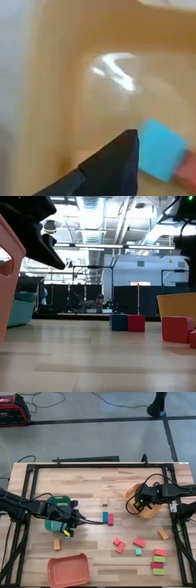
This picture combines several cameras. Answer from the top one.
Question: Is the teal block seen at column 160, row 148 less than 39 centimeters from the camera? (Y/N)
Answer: Y

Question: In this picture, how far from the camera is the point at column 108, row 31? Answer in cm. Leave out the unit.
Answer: 19.3

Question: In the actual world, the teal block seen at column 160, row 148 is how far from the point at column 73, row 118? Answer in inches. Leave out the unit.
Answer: 2.6

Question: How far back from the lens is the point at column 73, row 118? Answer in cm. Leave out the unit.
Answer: 20.8

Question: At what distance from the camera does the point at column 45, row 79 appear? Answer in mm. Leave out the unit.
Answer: 154

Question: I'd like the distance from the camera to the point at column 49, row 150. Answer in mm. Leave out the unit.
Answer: 168

